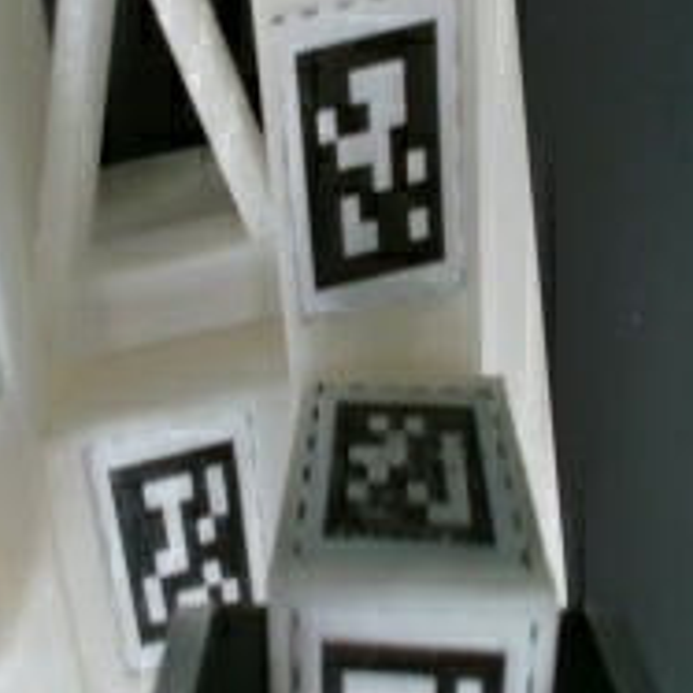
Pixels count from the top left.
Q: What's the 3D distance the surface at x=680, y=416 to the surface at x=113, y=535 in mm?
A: 196 mm.
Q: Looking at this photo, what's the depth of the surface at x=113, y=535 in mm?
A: 107 mm.
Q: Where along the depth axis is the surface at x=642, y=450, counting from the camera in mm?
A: 216 mm.
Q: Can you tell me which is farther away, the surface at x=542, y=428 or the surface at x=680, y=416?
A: The surface at x=680, y=416.
